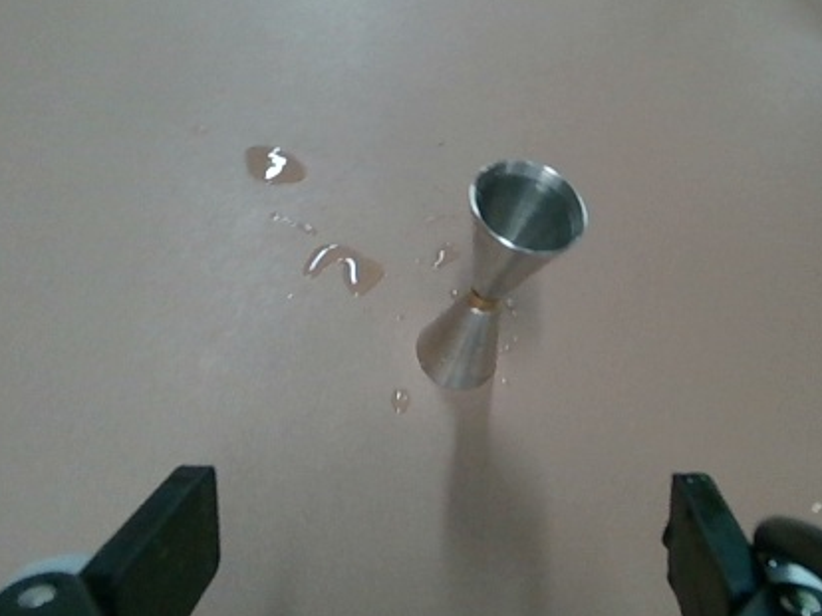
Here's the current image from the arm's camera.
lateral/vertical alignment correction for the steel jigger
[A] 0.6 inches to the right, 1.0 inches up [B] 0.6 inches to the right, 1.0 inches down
A
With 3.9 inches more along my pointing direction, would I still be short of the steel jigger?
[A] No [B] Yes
B
